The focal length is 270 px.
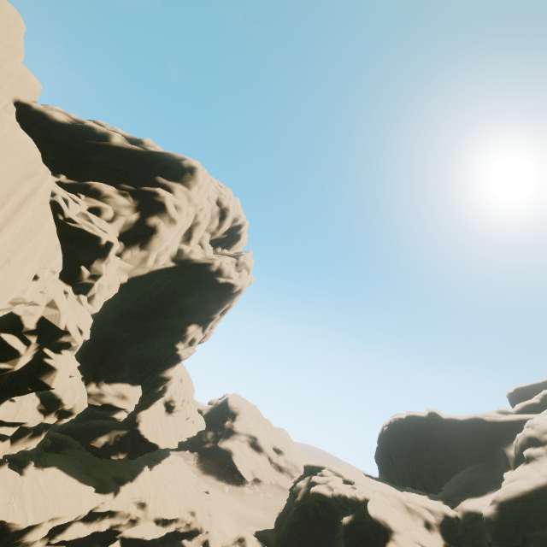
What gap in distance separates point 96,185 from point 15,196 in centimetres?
1253

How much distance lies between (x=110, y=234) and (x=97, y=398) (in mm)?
22020

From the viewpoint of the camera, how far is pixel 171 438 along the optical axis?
40062 mm

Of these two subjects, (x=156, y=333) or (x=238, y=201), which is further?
(x=238, y=201)

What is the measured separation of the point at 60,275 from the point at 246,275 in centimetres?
2482

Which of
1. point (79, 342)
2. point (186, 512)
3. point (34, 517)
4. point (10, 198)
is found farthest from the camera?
point (186, 512)

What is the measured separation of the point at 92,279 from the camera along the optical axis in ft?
62.1

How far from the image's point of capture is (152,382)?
3788 centimetres

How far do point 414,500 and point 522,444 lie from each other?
14789mm

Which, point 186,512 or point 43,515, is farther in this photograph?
point 186,512

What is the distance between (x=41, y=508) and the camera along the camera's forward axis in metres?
23.6

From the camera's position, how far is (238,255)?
3938 cm

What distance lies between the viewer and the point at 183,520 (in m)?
39.3

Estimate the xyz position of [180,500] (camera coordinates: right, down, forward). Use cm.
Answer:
(-1379, 3373, 4066)

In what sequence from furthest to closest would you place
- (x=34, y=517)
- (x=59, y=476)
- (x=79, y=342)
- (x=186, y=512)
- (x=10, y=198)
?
(x=186, y=512) > (x=59, y=476) > (x=34, y=517) > (x=79, y=342) > (x=10, y=198)

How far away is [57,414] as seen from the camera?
79.4 feet

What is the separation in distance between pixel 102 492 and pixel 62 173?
117 ft

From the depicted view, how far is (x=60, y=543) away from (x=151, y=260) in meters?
31.0

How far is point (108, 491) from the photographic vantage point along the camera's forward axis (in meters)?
32.8

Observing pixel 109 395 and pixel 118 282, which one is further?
pixel 109 395

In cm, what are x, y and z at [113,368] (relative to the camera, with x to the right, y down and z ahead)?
(-1870, 1112, 3191)

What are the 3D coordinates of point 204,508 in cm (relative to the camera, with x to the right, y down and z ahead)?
(-1078, 3689, 4284)

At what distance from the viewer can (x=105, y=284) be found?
69.2ft
